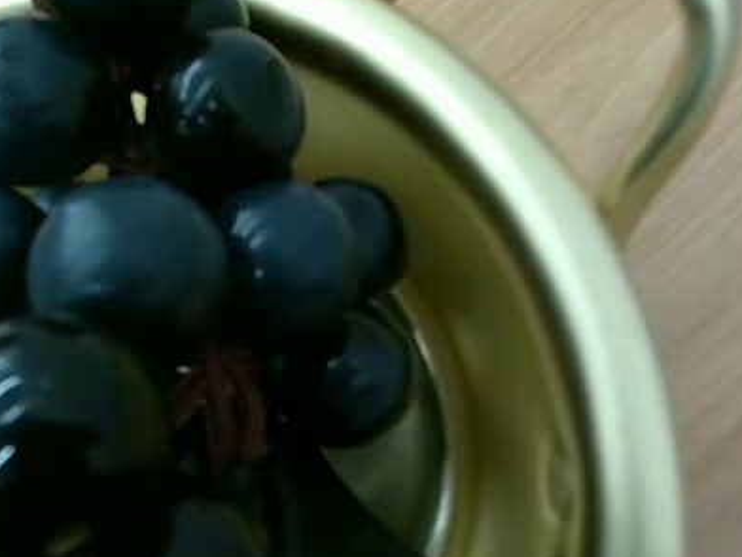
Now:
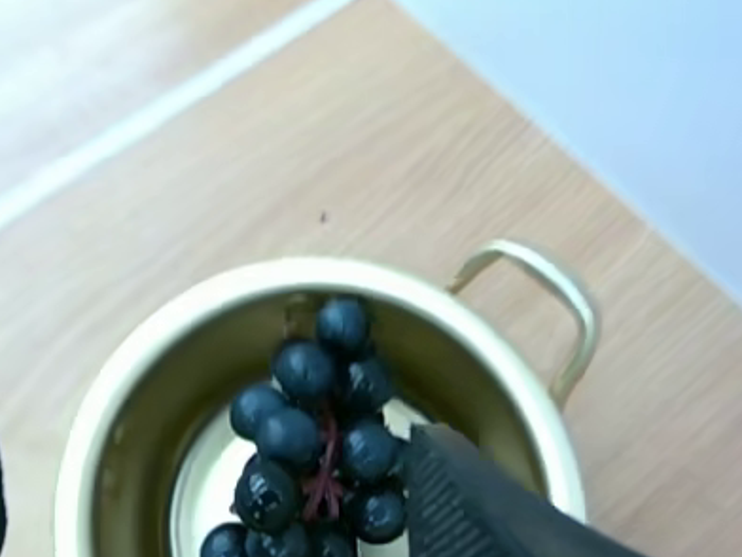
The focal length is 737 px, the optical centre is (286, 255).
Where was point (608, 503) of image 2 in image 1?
[691, 410]
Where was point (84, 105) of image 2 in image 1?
out of view
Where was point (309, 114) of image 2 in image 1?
out of view
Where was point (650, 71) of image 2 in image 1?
out of view
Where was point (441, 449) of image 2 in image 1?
on the gripper
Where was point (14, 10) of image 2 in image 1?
out of view
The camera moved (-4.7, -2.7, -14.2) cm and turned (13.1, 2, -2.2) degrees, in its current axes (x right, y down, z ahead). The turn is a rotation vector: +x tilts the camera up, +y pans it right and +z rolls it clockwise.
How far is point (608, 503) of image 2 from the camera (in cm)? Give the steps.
Same point in image 1: (691, 410)
Lens distortion: small
Without the rotation = (691, 410) rotated by (-13.1, -2, 2.2) degrees = (679, 610)
Shift in y = 610 - 503 = 107 px
Pixels from centre = 610 - 255 = 355 px
Depth = (focal length * move down - pixels from centre * move ahead) / shift = (737 * (-2.7) - 355 * (-14.2)) / 107 = (-1989.9 - (-5041)) / 107 = 3051.1 / 107 = 28.5 cm
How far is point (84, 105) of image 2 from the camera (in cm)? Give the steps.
Same point in image 1: out of view, so can't triangulate
Depth ~ 39.8 cm
